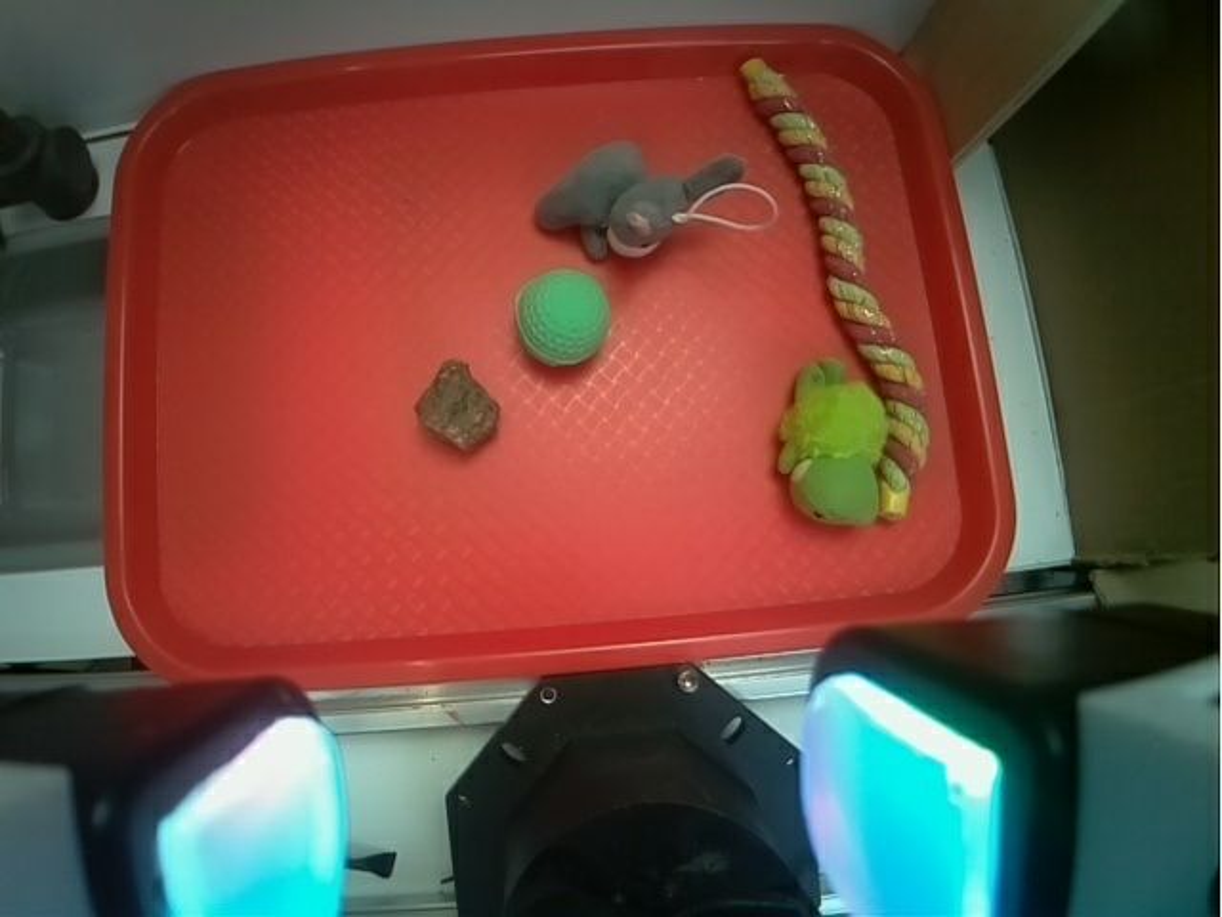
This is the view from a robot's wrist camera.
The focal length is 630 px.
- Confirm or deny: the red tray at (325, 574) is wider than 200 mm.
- yes
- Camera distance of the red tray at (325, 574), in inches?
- 11.3 in
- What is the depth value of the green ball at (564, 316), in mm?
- 263 mm
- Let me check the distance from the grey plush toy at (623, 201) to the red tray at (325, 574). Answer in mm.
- 213 mm
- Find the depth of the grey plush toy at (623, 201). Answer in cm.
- 26.8 cm
